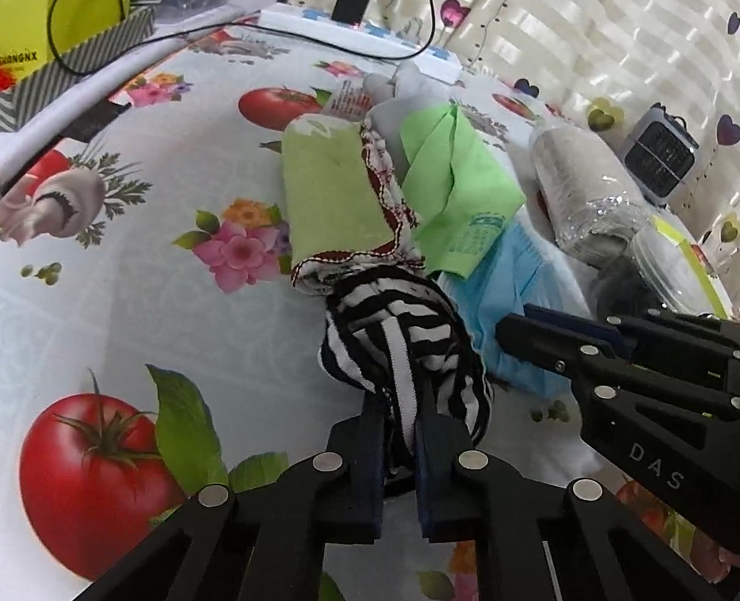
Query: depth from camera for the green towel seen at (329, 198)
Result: It's roughly 5.8 inches from the lens.
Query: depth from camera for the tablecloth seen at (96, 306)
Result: It's roughly 4.7 inches from the lens.
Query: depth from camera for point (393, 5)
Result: It's roughly 16.2 inches from the lens.
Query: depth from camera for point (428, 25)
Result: It's roughly 17.2 inches from the lens.
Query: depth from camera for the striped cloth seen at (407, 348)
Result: It's roughly 4.4 inches from the lens.
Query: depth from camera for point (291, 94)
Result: It's roughly 9.9 inches from the lens.
